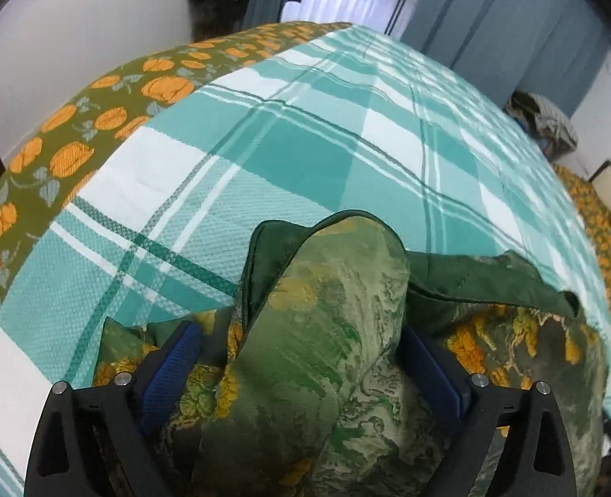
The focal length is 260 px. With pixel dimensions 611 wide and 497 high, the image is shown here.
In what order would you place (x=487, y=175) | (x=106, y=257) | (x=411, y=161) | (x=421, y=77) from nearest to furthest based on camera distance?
(x=106, y=257) < (x=411, y=161) < (x=487, y=175) < (x=421, y=77)

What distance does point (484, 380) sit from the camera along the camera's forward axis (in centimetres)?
6.2

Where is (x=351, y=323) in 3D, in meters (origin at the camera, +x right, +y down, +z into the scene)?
(0.015, 0.024, 0.078)

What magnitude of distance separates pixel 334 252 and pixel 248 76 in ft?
0.85

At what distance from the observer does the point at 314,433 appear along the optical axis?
0.06 m

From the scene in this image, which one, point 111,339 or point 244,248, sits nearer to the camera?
point 111,339

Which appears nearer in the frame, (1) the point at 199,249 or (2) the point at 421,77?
(1) the point at 199,249

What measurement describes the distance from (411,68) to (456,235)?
69.6cm

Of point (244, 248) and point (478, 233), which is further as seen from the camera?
point (478, 233)

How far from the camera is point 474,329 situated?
0.12m

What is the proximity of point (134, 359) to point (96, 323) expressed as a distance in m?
0.03

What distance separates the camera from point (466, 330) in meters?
0.12

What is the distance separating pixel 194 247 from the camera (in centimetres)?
12.1

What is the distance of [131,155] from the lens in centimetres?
13.6

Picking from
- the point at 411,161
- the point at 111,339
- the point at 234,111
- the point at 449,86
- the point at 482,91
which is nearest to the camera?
the point at 111,339

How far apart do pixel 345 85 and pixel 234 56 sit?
15.9 centimetres

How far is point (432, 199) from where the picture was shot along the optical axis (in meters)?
0.21

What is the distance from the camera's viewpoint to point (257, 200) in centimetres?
14.9

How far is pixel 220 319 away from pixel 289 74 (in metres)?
0.30

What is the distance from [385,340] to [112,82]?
0.30 meters

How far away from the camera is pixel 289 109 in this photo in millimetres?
210

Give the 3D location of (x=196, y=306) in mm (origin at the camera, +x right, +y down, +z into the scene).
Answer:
(-49, 26, 107)

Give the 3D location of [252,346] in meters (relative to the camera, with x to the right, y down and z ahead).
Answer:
(-0.016, 0.029, 0.072)
